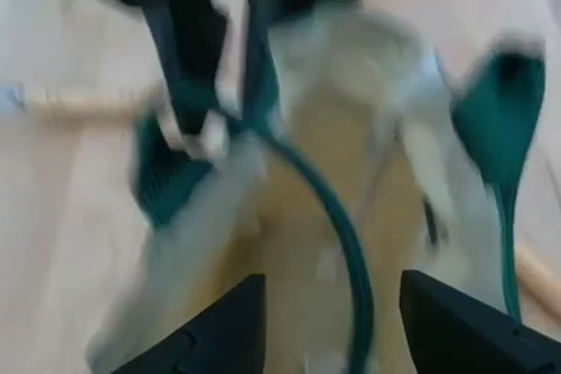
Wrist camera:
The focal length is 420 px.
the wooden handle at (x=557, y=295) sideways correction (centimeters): 14.2 right
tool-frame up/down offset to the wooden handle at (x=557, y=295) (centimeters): 7.1 down
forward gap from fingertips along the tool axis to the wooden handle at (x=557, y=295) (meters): 0.113
